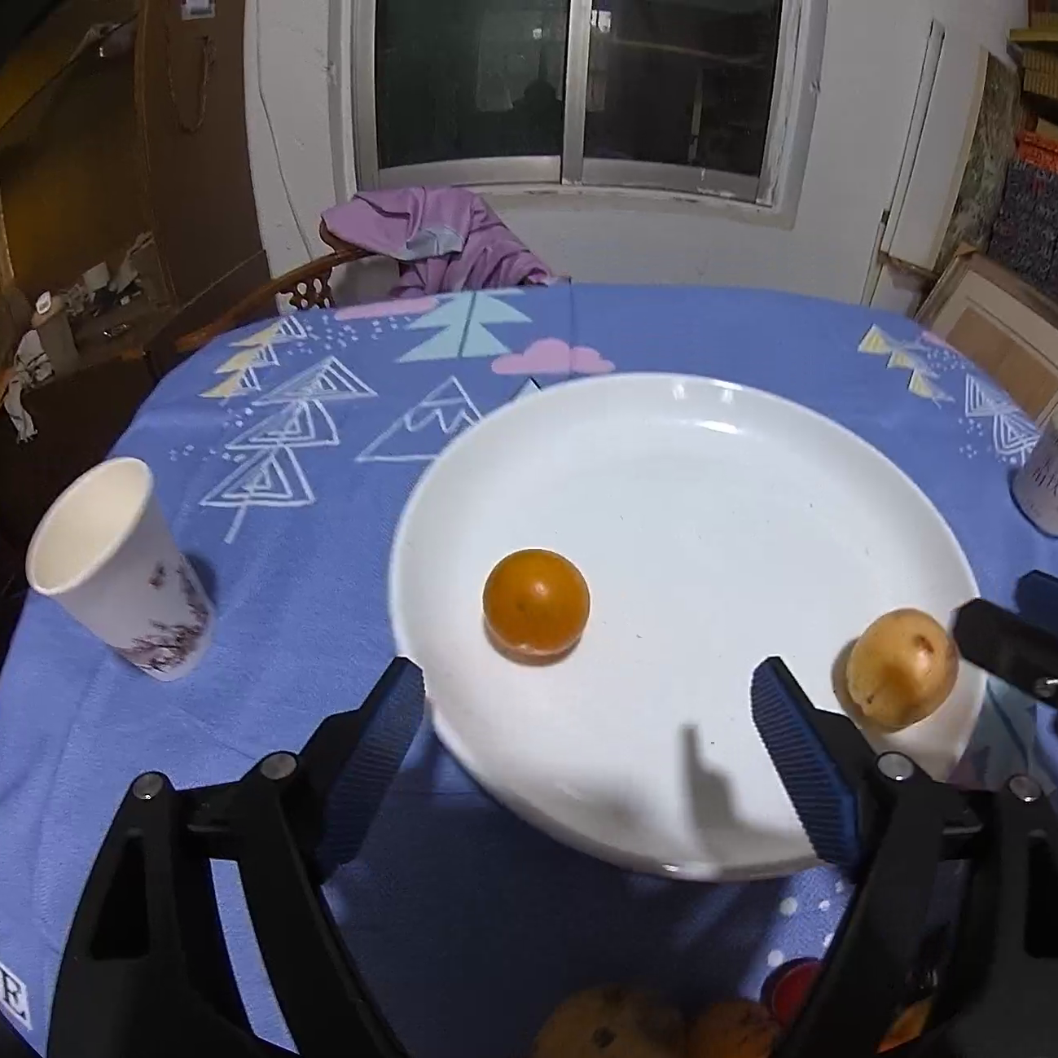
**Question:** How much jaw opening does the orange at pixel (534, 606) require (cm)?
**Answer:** I'd estimate 3.7 cm.

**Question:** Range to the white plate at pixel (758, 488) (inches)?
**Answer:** Looks like 10.2 in.

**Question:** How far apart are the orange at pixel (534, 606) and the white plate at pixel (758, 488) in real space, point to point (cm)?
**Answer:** They're about 15.4 cm apart.

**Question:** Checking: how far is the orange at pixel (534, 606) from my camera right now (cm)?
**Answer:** About 16.4 cm.

